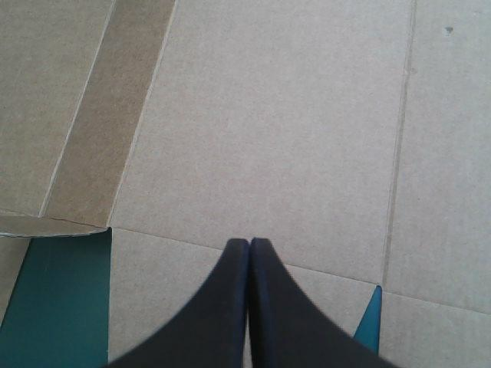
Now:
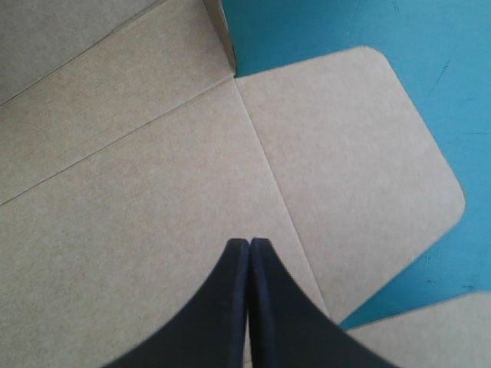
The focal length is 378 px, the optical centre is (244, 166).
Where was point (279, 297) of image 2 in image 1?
on the gripper
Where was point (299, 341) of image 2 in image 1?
on the gripper
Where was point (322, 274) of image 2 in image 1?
hidden
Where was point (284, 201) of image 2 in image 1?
hidden
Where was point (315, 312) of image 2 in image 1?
on the gripper
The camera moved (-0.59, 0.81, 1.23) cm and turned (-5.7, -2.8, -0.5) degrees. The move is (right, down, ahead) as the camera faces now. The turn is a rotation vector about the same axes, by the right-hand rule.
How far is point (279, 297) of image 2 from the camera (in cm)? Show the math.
Same point in image 1: it moves with the camera, so can't triangulate
Depth by eye: about 8.4 cm
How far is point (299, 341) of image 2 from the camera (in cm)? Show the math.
Same point in image 1: it moves with the camera, so can't triangulate
Depth by eye: about 6.7 cm
